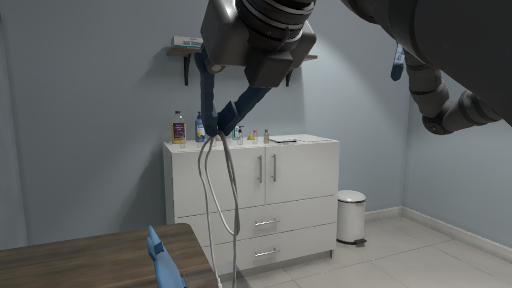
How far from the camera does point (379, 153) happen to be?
2806mm

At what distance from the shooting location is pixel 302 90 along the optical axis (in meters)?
2.417

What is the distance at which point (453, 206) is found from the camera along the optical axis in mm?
2524

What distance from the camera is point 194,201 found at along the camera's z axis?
5.737ft

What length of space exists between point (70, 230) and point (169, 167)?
780 millimetres

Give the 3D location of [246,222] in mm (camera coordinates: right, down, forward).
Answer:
(-58, 478, 1892)

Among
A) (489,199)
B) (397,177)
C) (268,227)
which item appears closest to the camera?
(268,227)

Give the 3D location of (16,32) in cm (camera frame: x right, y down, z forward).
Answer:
(-130.7, -60.8, 169.3)

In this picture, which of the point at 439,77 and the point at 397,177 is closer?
the point at 439,77

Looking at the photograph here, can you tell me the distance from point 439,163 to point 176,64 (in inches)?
88.74

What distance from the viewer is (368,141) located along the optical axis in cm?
273.8

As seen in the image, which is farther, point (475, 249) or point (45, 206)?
point (475, 249)

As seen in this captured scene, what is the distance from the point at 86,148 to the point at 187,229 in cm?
129.9

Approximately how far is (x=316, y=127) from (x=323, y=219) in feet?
2.498

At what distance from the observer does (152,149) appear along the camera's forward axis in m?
2.049

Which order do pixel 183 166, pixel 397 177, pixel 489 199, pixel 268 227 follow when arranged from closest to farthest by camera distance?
1. pixel 183 166
2. pixel 268 227
3. pixel 489 199
4. pixel 397 177

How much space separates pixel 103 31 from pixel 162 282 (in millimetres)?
1922

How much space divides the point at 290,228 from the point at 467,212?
1.480 m

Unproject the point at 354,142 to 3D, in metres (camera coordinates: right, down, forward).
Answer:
(0.851, -0.013, 2.681)

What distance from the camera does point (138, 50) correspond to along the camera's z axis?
1.936m

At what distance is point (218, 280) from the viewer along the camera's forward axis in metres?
0.434

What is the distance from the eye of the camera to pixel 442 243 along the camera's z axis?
8.012 ft

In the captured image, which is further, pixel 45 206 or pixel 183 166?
pixel 45 206
